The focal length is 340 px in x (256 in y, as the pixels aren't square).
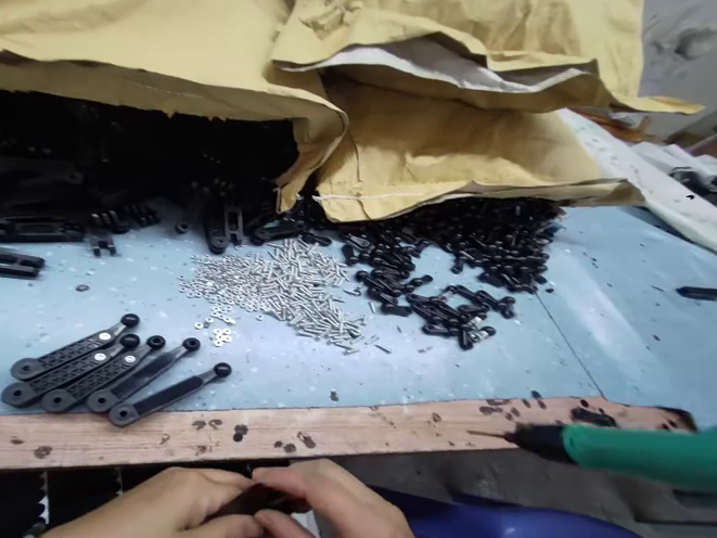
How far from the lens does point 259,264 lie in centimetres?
37.5

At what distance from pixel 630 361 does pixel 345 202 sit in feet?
1.601

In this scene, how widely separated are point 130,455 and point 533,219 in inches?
27.81

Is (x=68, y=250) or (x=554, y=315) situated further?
(x=554, y=315)

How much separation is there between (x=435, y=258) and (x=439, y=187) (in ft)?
0.435

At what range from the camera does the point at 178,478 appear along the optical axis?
0.593 ft

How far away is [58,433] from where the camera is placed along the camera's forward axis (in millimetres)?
188

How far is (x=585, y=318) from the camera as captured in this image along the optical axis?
62.1 centimetres

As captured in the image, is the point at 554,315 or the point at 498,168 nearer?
the point at 498,168

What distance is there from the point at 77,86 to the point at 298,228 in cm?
28.7

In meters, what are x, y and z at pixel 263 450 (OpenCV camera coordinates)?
(-0.074, 0.193, 0.260)

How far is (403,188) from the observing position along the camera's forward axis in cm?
50.5

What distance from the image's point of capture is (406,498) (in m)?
0.682

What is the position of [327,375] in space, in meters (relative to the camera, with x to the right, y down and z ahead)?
(-0.032, 0.137, 0.336)

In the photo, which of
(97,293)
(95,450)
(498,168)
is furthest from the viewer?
(498,168)

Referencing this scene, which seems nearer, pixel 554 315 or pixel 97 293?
pixel 97 293

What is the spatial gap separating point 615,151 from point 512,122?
0.893 meters

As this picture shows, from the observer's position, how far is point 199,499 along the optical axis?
17.5 cm

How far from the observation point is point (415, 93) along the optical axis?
0.521 metres

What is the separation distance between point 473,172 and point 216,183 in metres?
0.352

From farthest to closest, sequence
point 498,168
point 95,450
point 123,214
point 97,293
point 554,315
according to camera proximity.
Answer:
point 554,315
point 498,168
point 123,214
point 97,293
point 95,450

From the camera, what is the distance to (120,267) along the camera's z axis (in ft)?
0.942

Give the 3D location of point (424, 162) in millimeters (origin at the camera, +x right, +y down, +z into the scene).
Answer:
(78, -185, 499)
